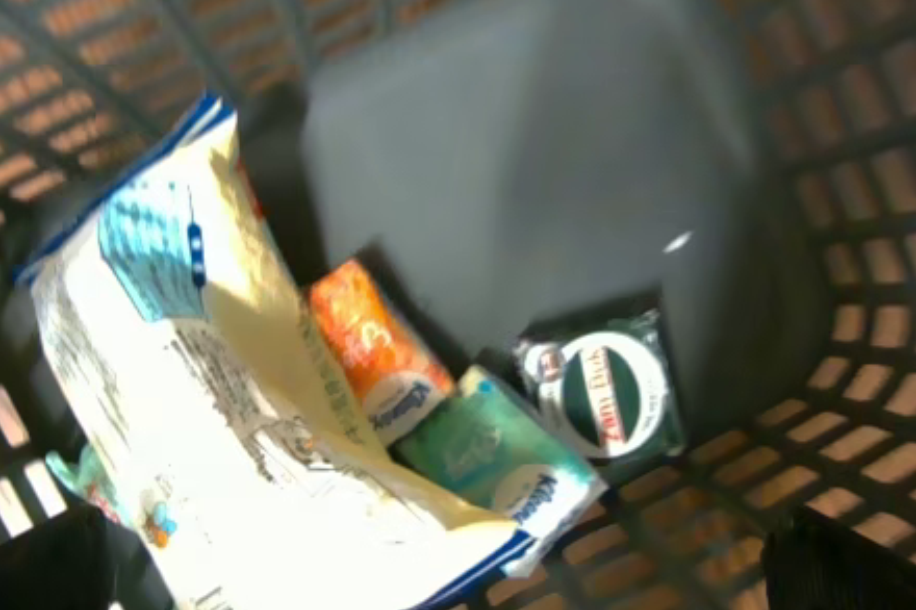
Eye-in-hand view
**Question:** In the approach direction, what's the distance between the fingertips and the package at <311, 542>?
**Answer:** Close to 9.3 cm.

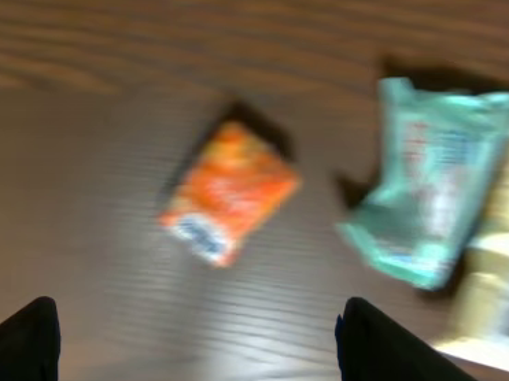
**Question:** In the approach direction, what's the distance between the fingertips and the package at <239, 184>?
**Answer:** Close to 14.9 cm.

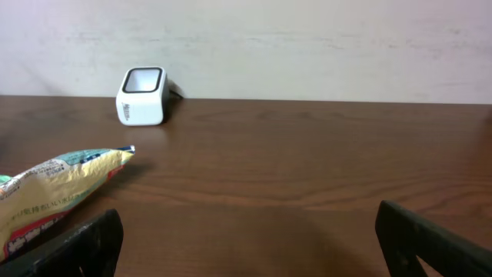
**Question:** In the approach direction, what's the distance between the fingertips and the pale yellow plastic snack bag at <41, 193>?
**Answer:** Close to 12.9 cm.

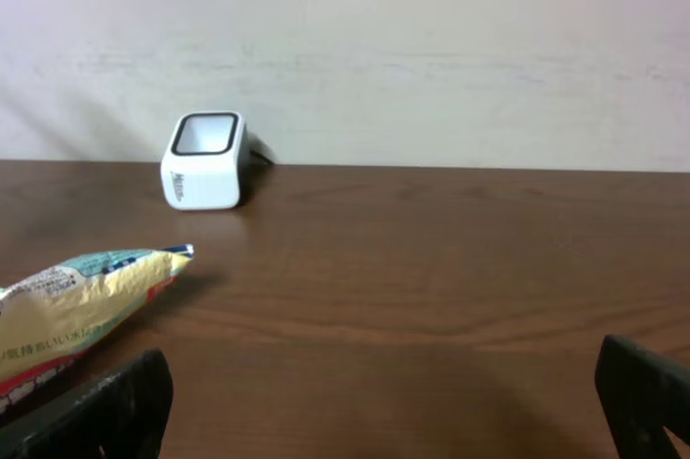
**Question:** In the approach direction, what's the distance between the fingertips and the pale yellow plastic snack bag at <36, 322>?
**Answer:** Close to 12.9 cm.

